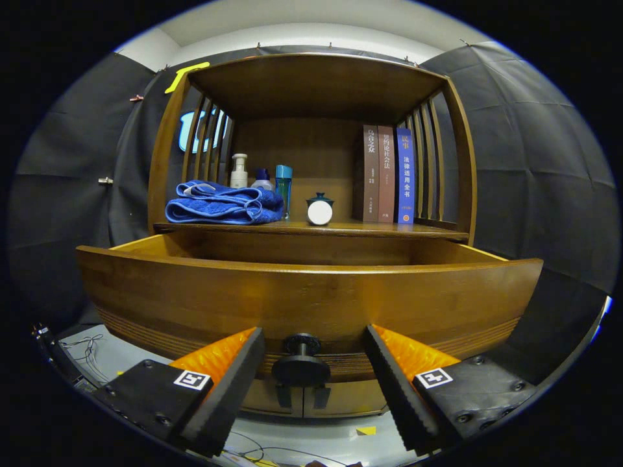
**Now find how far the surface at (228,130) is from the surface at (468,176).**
~66.5 cm

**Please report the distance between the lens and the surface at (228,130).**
~57.3 cm

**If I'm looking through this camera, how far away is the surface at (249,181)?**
~61.4 cm

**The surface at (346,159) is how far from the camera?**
~60.6 cm

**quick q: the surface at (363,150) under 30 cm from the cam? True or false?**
false

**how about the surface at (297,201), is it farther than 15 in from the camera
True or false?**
true

